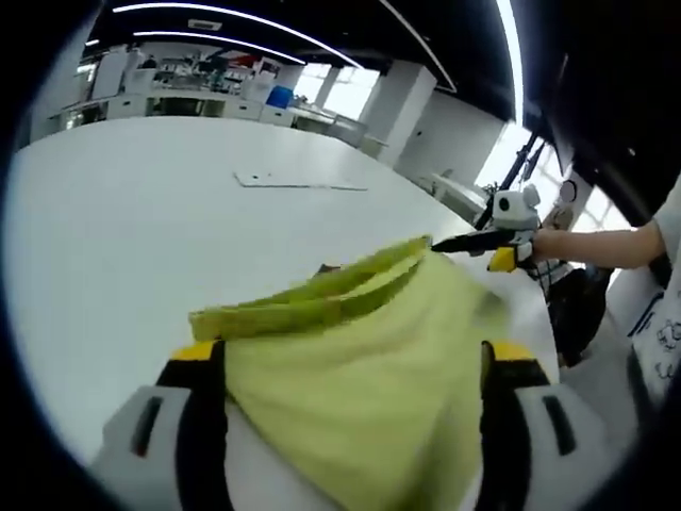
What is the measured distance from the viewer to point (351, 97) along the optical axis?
494.2 cm

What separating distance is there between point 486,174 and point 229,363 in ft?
16.778

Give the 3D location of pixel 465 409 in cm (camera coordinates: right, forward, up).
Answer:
(9.8, 13.7, -13.6)

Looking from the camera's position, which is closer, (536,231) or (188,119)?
(536,231)

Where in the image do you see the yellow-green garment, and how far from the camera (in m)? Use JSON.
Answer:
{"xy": [361, 363], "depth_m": 0.146}

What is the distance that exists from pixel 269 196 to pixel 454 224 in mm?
553

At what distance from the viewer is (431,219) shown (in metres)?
0.548

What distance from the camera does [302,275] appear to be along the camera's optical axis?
204 millimetres

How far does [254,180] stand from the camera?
318 millimetres

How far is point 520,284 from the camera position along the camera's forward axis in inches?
19.28

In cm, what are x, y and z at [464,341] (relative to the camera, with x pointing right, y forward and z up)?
(12.7, 21.2, -10.1)

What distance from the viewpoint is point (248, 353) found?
0.118 m

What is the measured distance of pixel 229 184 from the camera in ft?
0.923

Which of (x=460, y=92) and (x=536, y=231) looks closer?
(x=536, y=231)

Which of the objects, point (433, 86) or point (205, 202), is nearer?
point (205, 202)

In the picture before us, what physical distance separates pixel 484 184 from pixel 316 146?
14.867 ft

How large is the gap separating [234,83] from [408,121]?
4.457 m

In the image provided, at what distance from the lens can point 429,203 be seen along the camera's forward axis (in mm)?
704
